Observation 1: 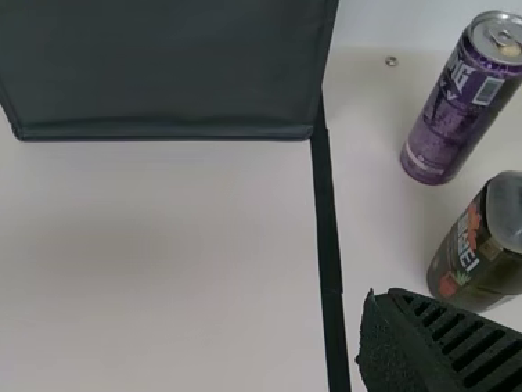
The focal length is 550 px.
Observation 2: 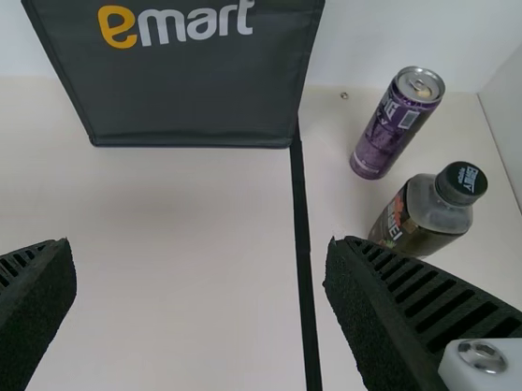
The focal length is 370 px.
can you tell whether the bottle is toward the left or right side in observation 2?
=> right
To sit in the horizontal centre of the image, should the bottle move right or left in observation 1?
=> left
